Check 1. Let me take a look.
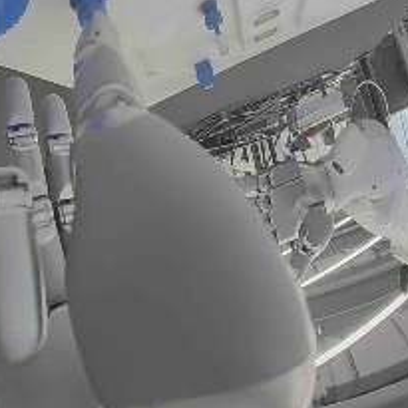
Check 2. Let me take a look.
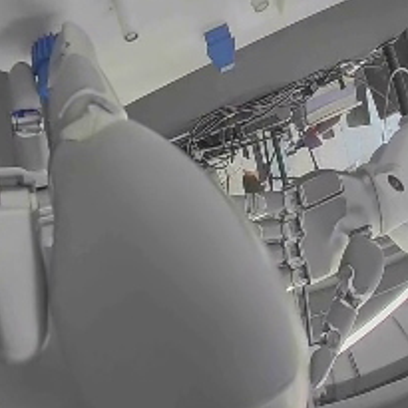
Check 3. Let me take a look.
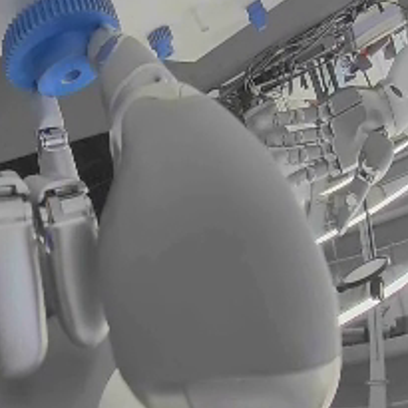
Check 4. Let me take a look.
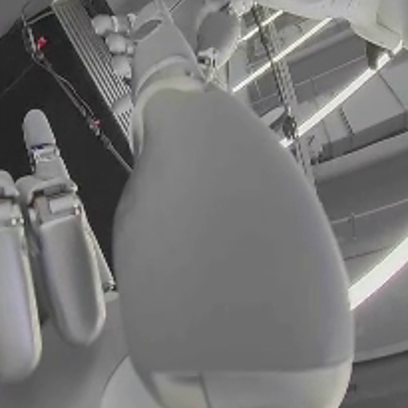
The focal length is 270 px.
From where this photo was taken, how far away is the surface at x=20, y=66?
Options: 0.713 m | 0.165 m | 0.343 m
0.713 m
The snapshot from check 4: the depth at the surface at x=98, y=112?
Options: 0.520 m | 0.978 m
0.978 m
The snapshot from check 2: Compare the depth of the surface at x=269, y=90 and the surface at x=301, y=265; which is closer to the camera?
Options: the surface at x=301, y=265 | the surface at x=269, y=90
the surface at x=301, y=265
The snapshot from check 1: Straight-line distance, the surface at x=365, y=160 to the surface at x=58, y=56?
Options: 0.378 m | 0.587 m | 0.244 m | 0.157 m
0.378 m
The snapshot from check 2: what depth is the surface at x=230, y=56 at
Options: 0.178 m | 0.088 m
0.178 m
